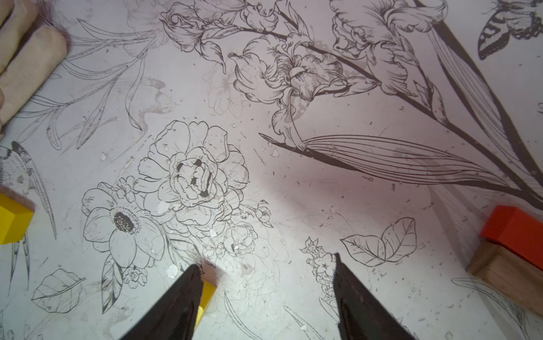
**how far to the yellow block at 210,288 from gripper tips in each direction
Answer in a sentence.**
Getting the fingertips onto the yellow block at 210,288 requires moving 5.2 cm left, 8.2 cm down and 4.6 cm forward.

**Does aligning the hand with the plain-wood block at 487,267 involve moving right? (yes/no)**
yes

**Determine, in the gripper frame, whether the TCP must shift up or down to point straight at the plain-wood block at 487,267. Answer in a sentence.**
In gripper coordinates, pointing straight at the plain-wood block at 487,267 requires the gripper to move down.

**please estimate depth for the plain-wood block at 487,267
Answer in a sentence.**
Looking through the camera, the plain-wood block at 487,267 is about 15.1 cm away.

